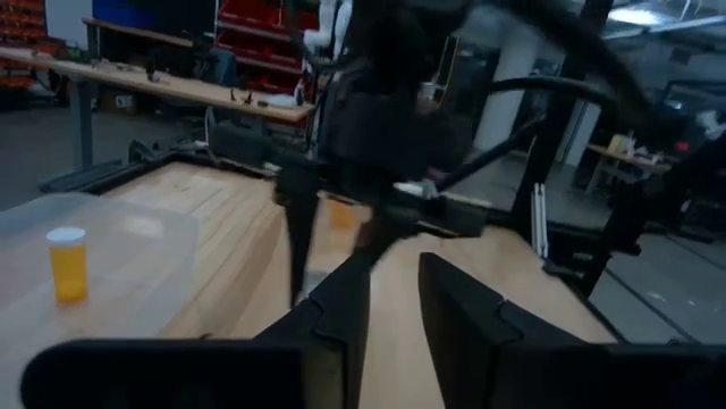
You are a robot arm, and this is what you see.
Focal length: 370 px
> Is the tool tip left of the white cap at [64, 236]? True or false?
false
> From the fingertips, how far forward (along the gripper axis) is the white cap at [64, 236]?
7.1 inches from the fingertips.
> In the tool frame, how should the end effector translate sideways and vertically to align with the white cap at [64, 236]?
It's 10.4 inches left and 2.8 inches down.
